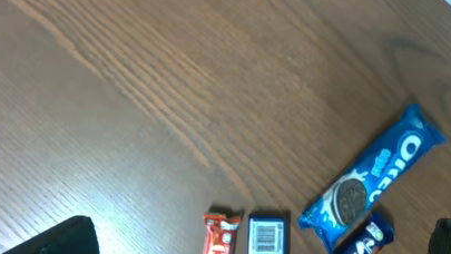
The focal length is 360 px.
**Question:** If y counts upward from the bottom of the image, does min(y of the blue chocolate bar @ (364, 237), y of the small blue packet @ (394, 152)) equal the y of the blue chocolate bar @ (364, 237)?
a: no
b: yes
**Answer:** b: yes

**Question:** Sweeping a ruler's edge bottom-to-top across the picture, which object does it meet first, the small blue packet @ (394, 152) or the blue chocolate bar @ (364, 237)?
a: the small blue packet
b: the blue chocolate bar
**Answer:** b: the blue chocolate bar

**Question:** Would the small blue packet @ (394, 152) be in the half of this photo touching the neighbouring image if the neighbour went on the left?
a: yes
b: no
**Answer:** b: no

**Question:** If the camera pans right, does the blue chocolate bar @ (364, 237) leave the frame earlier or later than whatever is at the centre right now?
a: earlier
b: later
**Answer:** b: later

